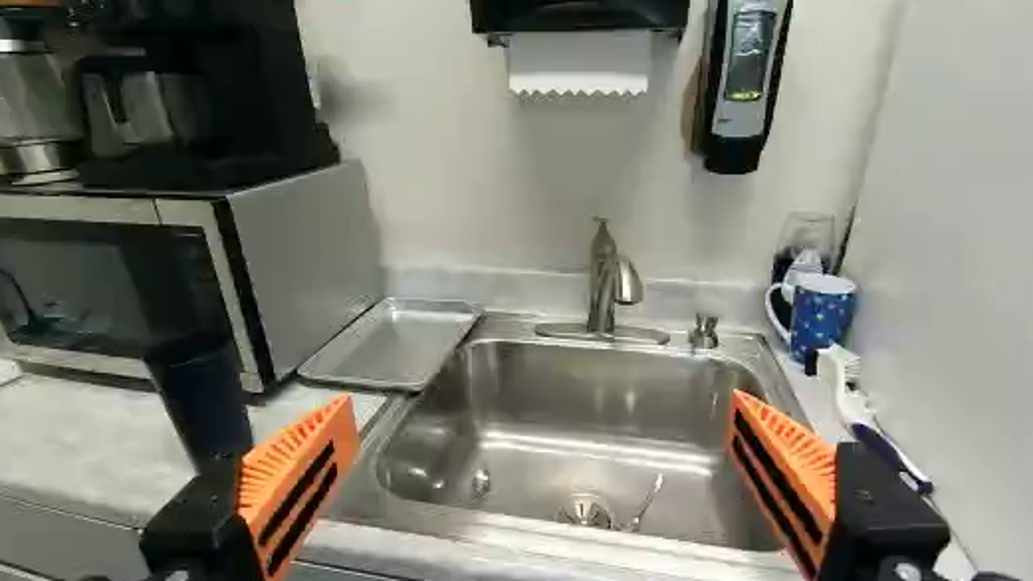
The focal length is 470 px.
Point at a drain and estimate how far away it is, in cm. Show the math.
Pixel: (583, 510)
Edges: (562, 506), (612, 513)
Span in the image = √((612 − 562)² + (513 − 506)²) = 50 px
Real span ≈ 8.3 cm
Distance = focal length × real span / span in the image = 470 × 8.3 / 50 = 78.0 cm
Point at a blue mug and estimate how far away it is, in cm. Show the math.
Pixel: (821, 302)
Edges: (776, 330), (855, 286)
Span in the image = √((855 − 776)² + (330 − 286)²) = 90 px
Real span ≈ 15.3 cm
Distance = focal length × real span / span in the image = 470 × 15.3 / 90 = 79.9 cm
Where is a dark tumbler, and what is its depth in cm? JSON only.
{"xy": [191, 367], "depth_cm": 53.3}
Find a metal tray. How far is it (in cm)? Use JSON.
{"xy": [397, 346], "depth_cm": 91.0}
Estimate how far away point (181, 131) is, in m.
0.72
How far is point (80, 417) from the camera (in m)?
0.71
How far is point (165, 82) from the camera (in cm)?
69.6
